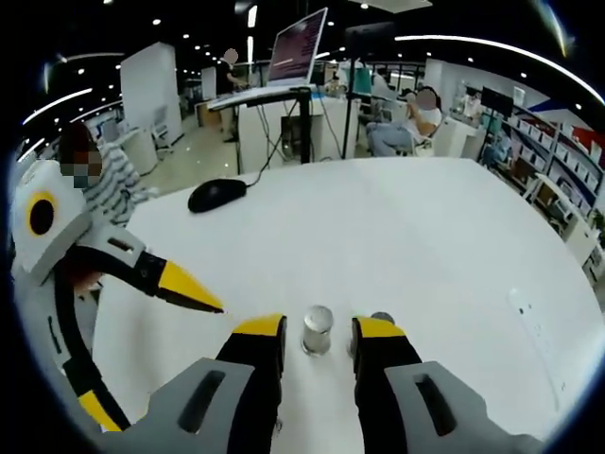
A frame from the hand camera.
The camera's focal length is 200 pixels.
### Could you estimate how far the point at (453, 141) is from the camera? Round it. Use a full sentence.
The depth of the point at (453, 141) is 231 cm.

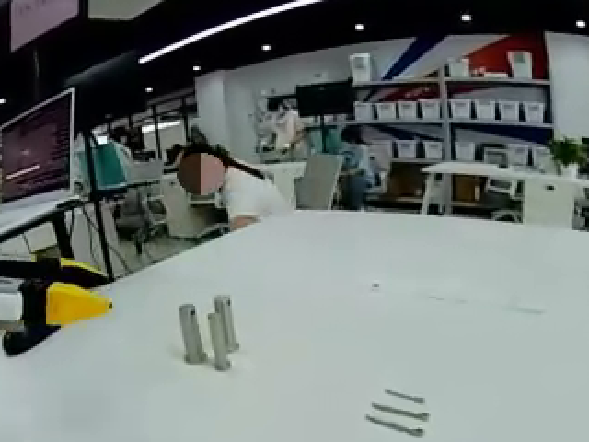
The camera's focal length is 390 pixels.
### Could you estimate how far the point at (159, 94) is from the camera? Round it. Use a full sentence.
The depth of the point at (159, 94) is 636 cm.

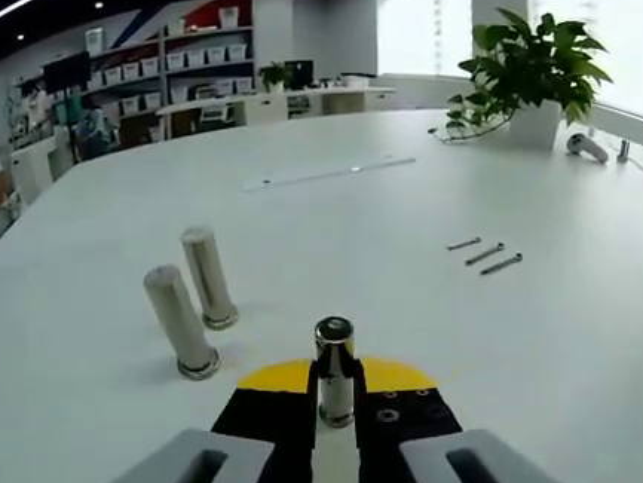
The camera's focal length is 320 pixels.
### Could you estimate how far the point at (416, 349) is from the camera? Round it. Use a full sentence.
The depth of the point at (416, 349) is 17 cm.

